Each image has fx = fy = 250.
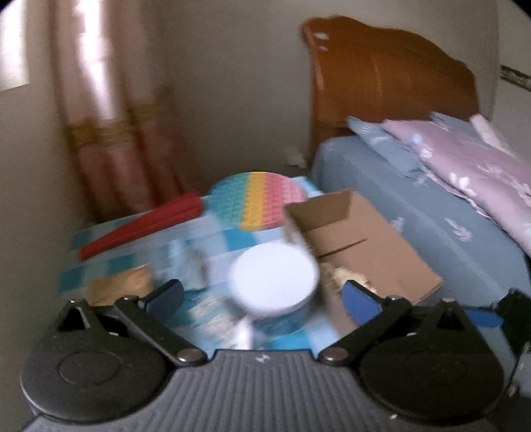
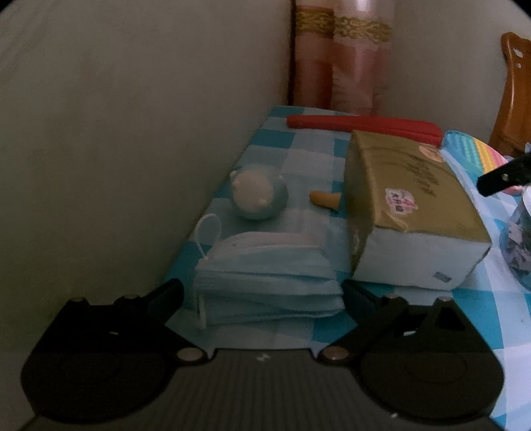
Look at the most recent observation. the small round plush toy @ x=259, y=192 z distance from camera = 0.177 m.
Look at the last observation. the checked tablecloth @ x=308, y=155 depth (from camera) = 0.287 m.
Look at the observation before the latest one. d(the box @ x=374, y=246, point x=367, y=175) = 0.545 m.
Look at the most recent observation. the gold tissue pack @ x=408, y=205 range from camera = 0.128 m.
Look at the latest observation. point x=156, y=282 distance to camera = 0.159 m.
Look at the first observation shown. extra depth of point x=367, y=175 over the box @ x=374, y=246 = 0.462 m.
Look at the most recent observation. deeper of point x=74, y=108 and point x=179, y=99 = Point x=179, y=99.
